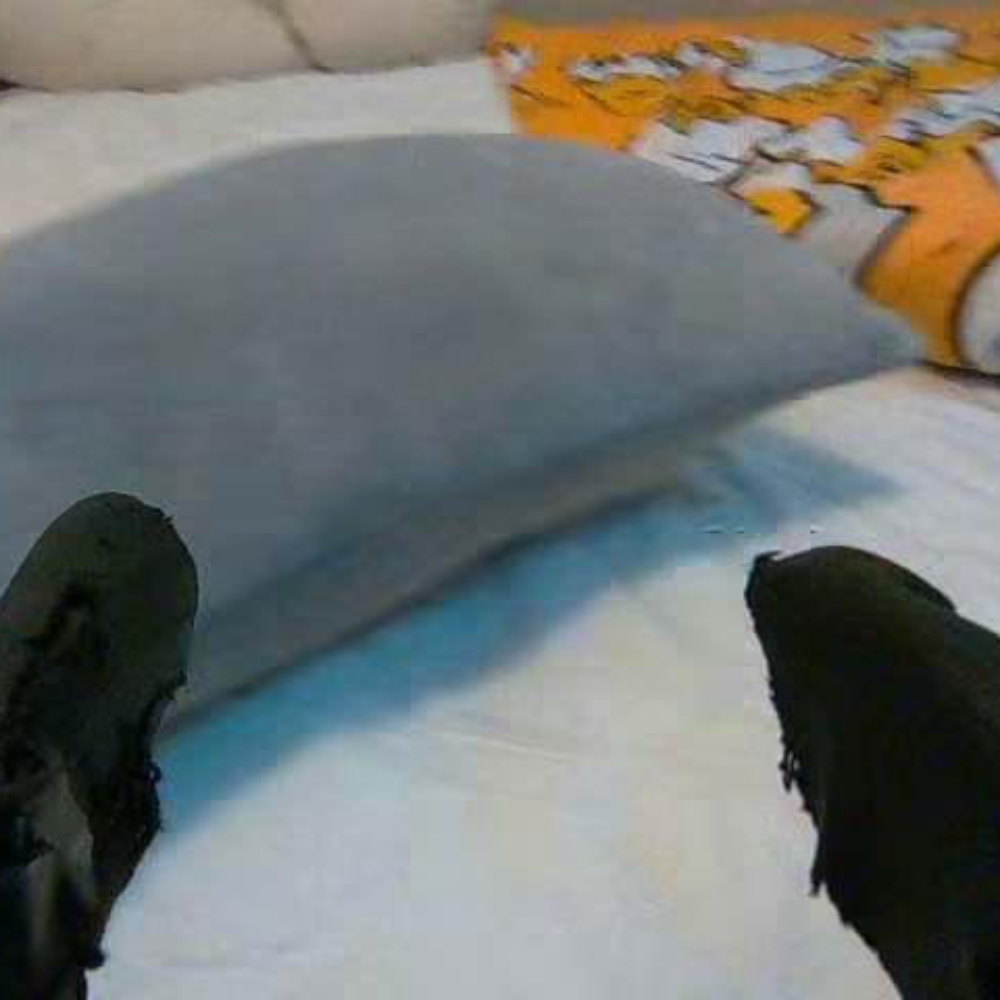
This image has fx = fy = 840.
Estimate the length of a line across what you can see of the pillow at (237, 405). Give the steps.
True size ~ 16.0 cm
Edges: (139, 196), (346, 635)
Size in the image = sqrt((346 - 139)**2 + (635 - 196)**2) = 485 px
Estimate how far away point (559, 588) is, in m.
0.342
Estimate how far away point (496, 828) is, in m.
0.272
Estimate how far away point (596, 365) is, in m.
0.267
